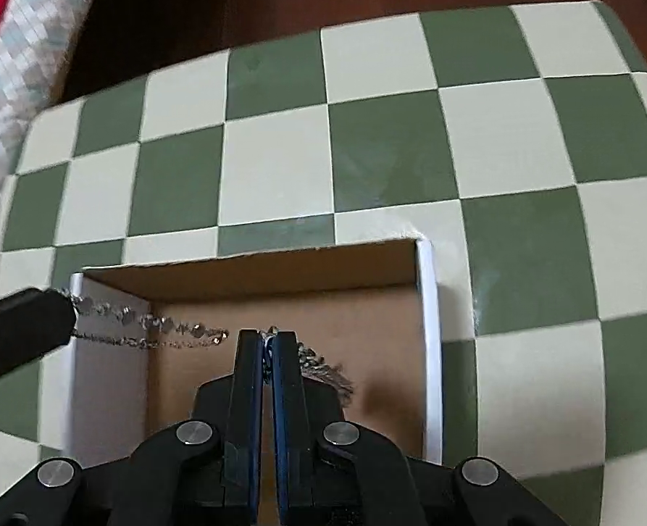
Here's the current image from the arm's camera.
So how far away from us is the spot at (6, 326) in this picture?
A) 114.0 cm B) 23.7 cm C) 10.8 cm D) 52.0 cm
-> C
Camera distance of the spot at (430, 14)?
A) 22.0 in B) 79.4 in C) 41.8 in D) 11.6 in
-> D
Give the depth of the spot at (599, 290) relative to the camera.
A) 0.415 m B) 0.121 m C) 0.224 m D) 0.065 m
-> C
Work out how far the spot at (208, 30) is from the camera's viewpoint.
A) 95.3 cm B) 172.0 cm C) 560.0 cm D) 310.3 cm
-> A
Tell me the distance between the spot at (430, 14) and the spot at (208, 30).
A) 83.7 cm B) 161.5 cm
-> A
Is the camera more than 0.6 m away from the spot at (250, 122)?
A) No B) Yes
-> A
